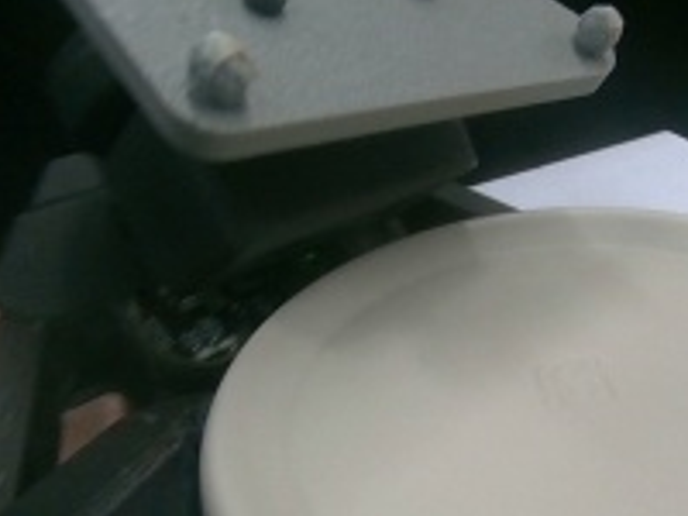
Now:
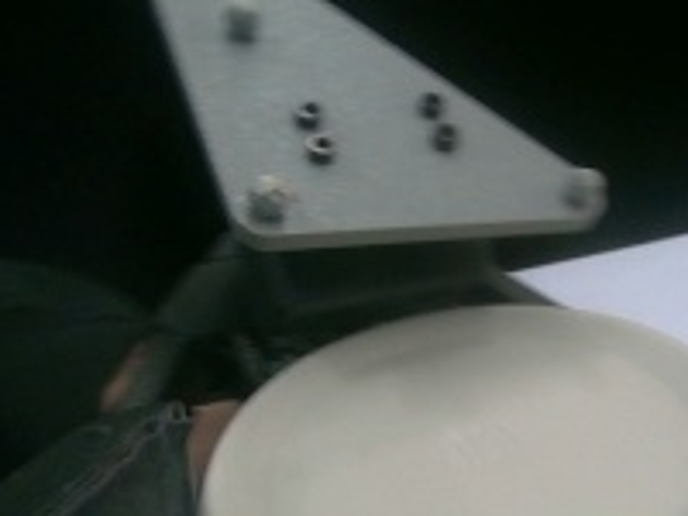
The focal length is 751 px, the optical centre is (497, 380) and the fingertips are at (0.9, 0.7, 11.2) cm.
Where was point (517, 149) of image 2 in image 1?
out of view
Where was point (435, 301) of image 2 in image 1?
[384, 228]
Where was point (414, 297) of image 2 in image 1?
[370, 221]
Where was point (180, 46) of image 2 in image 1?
out of view
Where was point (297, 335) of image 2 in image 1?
[206, 294]
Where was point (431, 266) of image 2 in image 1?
[398, 170]
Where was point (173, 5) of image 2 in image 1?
out of view
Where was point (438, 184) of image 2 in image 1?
[424, 38]
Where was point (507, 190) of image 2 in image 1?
[507, 44]
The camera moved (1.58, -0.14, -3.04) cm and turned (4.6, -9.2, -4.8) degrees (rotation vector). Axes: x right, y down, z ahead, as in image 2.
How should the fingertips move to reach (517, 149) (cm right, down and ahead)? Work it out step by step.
Same point in image 1: out of view, so can't triangulate
Depth by eye ≈ 12.9 cm
Right of the camera = (x - centre x) * depth / focal length = (517 - 497) * 12.9 / 751 = 0.3 cm
Down from the camera = (y - centre y) * depth / focal length = (149 - 380) * 12.9 / 751 = -4.0 cm
Offset = (right, down, depth) - fingertips = (0.3, -4.0, 12.9) - (0.9, 0.7, 11.2) = (-0.6, -4.7, 1.7) cm
Between the fingers? no
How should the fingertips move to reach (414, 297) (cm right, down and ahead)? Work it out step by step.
Same point in image 1: (370, 221)
Lens distortion: small
Corrected for the turn = (370, 221) rotated by (-4.6, 9.2, 4.8) degrees = (503, 280)
Disparity in x = 503 - 414 = 89 px
Pixels from centre = 503 - 497 = 6 px
Depth = (focal length * move right - pixels from centre * move ahead) / disparity = (751 * 1.58 - 6 * (-3.04)) / 89 = (1186.58 - (-18.24)) / 89 = 1204.82 / 89 = 13.5 cm
Right of the camera = (x - centre x) * depth / focal length = (414 - 497) * 13.5 / 751 = -1.5 cm
Down from the camera = (y - centre y) * depth / focal length = (297 - 380) * 13.5 / 751 = -1.5 cm
Offset = (right, down, depth) - fingertips = (-1.5, -1.5, 13.5) - (0.9, 0.7, 11.2) = (-2.4, -2.2, 2.3) cm
Between the fingers? no
